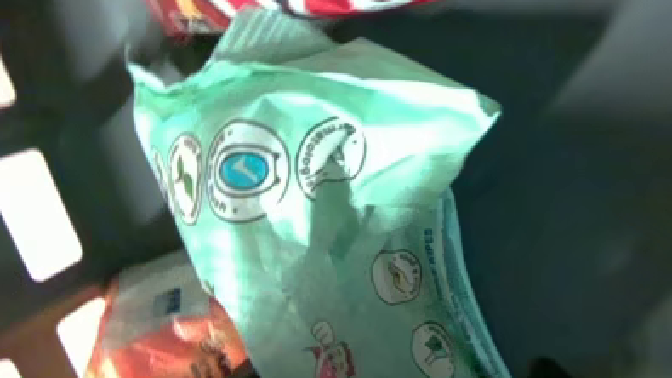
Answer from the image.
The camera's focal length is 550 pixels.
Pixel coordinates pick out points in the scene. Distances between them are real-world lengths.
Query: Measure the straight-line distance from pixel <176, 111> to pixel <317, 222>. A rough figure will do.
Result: 3 centimetres.
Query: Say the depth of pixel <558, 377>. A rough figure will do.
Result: 8 centimetres.
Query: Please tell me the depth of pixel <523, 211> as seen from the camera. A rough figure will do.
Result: 11 centimetres.
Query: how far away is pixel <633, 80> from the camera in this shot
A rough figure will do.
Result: 10 centimetres.
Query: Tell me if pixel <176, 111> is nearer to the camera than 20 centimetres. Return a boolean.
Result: True
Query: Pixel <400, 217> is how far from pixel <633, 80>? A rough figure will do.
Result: 5 centimetres.
